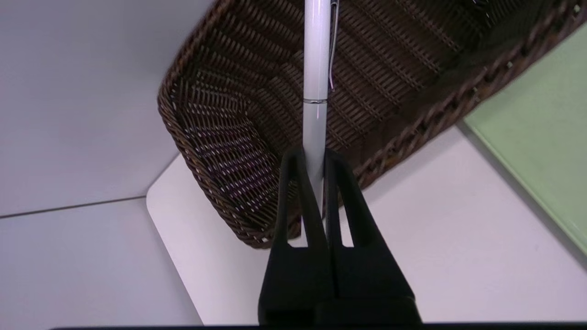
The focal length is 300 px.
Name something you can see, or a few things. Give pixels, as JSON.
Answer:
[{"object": "white pen", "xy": [316, 92]}]

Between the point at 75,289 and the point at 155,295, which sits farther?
the point at 155,295

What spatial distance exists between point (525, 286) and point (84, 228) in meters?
0.50

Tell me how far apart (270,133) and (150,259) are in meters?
0.28

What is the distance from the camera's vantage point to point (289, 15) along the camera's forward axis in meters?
0.29

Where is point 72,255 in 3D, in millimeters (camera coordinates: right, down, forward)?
(-279, 112, 371)

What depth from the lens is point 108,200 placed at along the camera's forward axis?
44.0 cm

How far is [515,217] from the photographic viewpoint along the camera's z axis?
0.810ft

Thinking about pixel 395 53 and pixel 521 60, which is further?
pixel 395 53

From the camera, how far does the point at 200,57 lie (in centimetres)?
27.8

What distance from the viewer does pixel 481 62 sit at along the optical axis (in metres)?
0.19

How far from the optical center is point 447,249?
272 mm

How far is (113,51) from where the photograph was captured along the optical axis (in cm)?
24.1

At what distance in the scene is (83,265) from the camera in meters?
0.37

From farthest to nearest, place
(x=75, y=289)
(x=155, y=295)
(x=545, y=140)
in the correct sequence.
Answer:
(x=155, y=295) → (x=75, y=289) → (x=545, y=140)

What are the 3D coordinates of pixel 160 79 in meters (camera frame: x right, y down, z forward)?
(-0.133, -0.088, 0.296)

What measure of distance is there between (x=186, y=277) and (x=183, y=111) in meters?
0.28

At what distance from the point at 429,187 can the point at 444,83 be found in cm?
10.0
